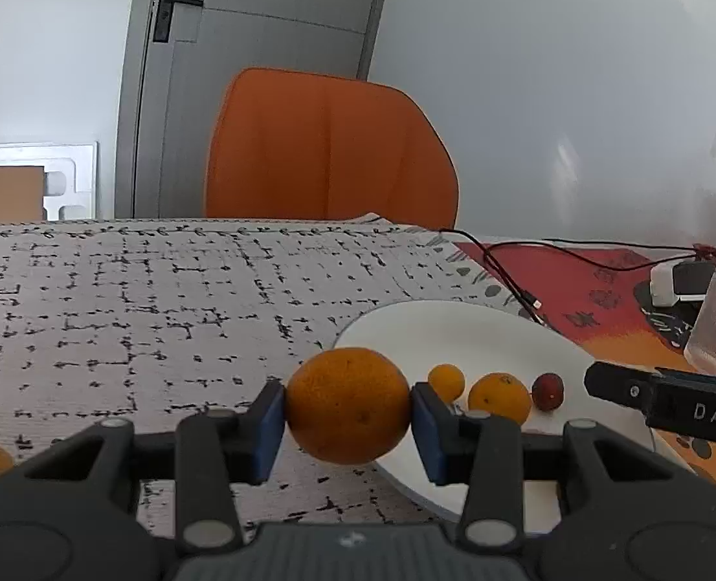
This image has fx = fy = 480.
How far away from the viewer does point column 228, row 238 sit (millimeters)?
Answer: 467 mm
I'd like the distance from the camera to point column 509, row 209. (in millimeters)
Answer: 1128 mm
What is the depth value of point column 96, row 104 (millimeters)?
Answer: 1345 mm
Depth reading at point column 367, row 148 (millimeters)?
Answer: 840 mm
